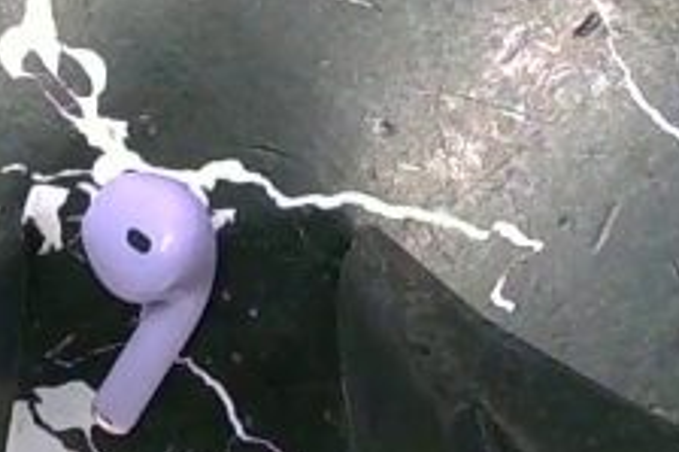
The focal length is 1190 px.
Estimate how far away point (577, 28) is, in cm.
15.1
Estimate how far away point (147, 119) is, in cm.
15.1
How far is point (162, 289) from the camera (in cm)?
14.4
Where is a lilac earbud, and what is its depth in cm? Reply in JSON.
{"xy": [147, 229], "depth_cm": 14.3}
